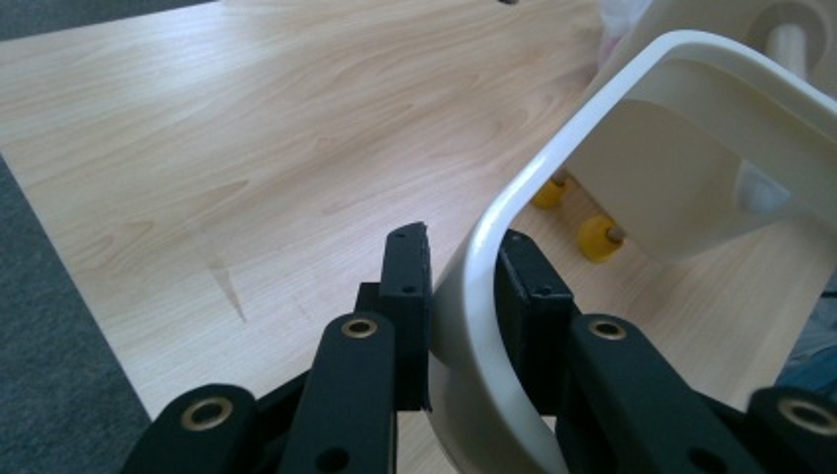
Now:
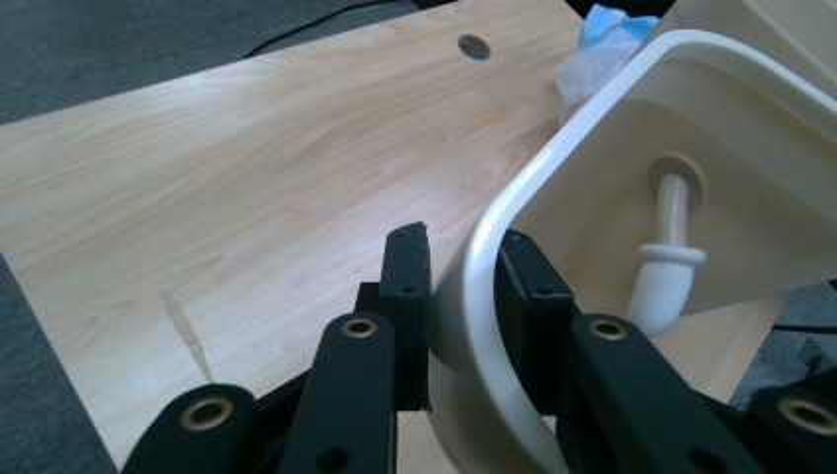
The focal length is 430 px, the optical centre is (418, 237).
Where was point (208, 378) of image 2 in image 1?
[233, 305]
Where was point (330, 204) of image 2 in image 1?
[361, 134]
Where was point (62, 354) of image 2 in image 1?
[75, 273]
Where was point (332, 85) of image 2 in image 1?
[358, 20]
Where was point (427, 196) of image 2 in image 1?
[462, 131]
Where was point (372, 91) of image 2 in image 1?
[399, 28]
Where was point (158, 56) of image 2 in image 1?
hidden
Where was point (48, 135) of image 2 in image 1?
[58, 52]
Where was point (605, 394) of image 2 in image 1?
on the gripper
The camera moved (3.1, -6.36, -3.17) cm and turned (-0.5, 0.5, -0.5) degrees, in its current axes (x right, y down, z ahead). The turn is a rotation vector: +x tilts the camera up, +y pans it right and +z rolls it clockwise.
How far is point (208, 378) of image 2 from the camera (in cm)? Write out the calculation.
Same point in image 1: (233, 305)
Lens distortion: small
Corrected for the turn = (233, 305) rotated by (0.5, -0.5, 0.5) degrees = (228, 300)
Disparity in y = 300 − 378 = -78 px
Pixels from centre = 300 − 237 = 63 px
Depth = (focal length × move down − pixels from centre × move ahead) ÷ disparity = (430 × (-6.36) − 63 × (-3.17)) ÷ (-78) = (-2734.8 − (-199.71)) ÷ (-78) = -2535.09 ÷ (-78) = 32.5 cm
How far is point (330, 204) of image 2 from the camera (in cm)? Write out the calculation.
Same point in image 1: (361, 134)
Lens distortion: small
Corrected for the turn = (361, 134) rotated by (0.5, -0.5, 0.5) degrees = (358, 129)
Disparity in y = 129 − 204 = -75 px
Pixels from centre = 129 − 237 = -108 px
Depth = (focal length × move down − pixels from centre × move ahead) ÷ disparity = (430 × (-6.36) − (-108) × (-3.17)) ÷ (-75) = (-2734.8 − 342.36) ÷ (-75) = -3077.16 ÷ (-75) = 41.0 cm
